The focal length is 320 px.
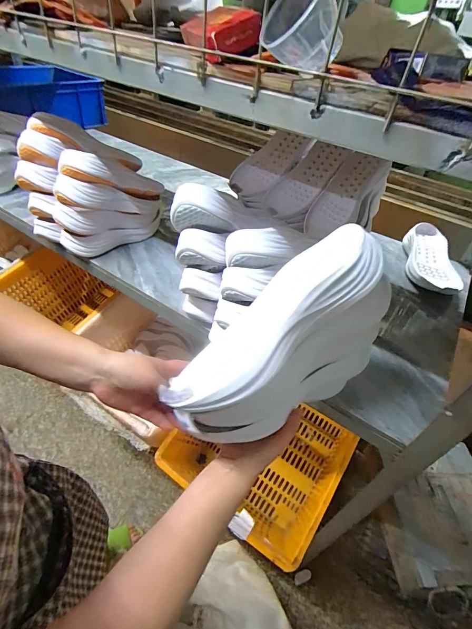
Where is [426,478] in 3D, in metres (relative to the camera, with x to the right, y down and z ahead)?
(0.601, 0.517, 1.006)

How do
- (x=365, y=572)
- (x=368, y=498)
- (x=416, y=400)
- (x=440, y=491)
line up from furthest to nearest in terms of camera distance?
(x=365, y=572)
(x=440, y=491)
(x=368, y=498)
(x=416, y=400)

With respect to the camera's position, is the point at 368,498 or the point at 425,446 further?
the point at 368,498

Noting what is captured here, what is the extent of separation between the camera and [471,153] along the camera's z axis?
25.5 cm

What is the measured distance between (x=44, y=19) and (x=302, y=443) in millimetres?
1333

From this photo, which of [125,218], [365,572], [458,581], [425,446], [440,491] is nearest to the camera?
[425,446]

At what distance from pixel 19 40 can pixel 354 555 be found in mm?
1620

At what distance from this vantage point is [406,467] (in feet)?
1.593

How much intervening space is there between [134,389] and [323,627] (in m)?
1.173

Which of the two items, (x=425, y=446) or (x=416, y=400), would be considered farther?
(x=416, y=400)

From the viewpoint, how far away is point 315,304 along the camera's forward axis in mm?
329

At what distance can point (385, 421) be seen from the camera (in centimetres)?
49.4

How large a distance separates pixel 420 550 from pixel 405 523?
6.6 centimetres

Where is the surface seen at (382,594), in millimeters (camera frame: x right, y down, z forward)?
(491, 940, 1073)

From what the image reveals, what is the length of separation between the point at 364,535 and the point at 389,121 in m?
1.284

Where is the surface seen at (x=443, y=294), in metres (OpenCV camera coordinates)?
(0.472, -0.045, 0.728)

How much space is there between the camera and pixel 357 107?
0.937 feet

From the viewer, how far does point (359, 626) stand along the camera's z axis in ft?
3.358

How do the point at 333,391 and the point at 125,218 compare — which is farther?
the point at 125,218

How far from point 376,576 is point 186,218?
133.2cm

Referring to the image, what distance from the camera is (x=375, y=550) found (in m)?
1.048

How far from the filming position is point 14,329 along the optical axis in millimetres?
371

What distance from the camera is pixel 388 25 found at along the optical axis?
533mm
